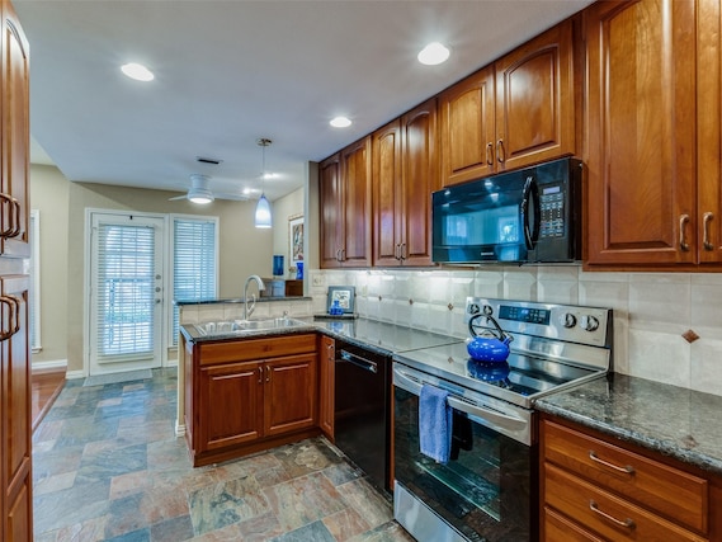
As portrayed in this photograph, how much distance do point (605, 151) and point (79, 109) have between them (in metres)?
3.09

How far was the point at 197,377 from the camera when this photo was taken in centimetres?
241

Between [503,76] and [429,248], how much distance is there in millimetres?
985

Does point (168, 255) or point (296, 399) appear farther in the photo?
point (168, 255)

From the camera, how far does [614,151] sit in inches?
57.3

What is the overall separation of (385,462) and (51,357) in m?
4.87

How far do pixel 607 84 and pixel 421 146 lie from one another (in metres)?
1.08

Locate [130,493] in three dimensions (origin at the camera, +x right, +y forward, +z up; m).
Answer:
(-1.42, 2.19, -1.36)

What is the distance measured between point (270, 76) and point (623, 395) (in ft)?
7.34

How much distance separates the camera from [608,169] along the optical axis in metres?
1.47

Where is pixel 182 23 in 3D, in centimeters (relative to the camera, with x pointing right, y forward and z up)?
(-79, 159, 109)

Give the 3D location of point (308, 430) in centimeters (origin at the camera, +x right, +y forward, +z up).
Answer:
(-42, 288, -126)

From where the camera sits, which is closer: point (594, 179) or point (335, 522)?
point (594, 179)

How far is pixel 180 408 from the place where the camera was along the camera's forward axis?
295cm

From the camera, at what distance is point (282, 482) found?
2.33m

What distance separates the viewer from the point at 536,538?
1.34m

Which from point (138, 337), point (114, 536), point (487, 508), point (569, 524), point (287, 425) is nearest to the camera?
point (569, 524)

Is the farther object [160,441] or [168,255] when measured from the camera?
[168,255]

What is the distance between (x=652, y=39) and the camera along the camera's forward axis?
135cm

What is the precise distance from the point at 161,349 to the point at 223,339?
3.15m

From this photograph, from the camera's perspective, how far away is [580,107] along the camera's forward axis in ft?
5.22

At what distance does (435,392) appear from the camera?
1.68m

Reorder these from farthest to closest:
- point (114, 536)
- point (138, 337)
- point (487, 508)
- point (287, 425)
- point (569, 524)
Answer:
1. point (138, 337)
2. point (287, 425)
3. point (114, 536)
4. point (487, 508)
5. point (569, 524)
